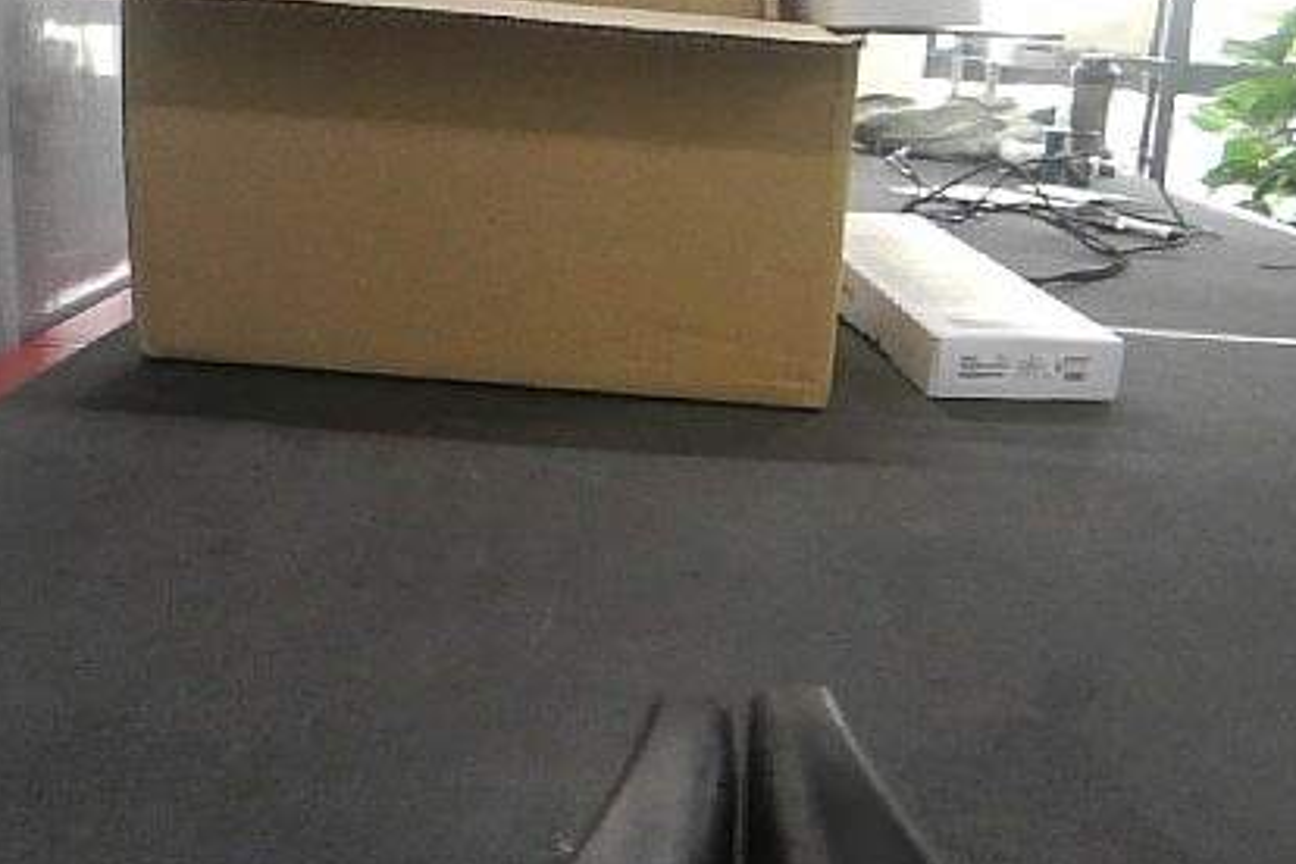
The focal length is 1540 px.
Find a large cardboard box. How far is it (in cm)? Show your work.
Pixel: (483, 198)
Edges: (125, 162), (839, 219)
Size in pixels = sqrt((839 - 125)**2 + (219 - 162)**2) = 716 px
True size ~ 44.3 cm
Depth = focal length * true size / size in pixels = 1540 * 44.3 / 716 = 95.3 cm
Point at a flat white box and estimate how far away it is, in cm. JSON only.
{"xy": [981, 308], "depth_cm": 114.4}
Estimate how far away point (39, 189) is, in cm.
110.6
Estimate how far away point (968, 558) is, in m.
0.759
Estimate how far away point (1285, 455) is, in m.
0.989
